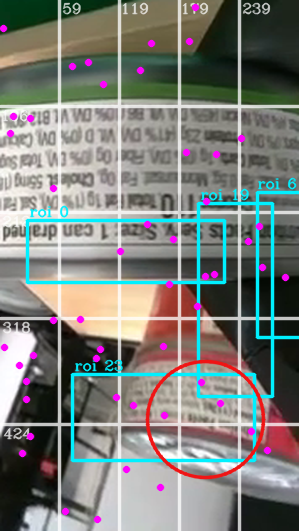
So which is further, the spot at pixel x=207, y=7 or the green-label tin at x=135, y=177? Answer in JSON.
{"estimate": "spot at pixel x=207, y=7"}
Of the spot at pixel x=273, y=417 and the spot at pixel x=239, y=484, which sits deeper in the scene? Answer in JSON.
{"estimate": "spot at pixel x=239, y=484"}
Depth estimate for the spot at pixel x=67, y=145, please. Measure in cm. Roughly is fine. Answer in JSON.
{"estimate_cm": 8}
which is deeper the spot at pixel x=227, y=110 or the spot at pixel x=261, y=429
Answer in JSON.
{"estimate": "spot at pixel x=261, y=429"}
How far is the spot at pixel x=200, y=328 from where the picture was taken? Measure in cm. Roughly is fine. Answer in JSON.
{"estimate_cm": 20}
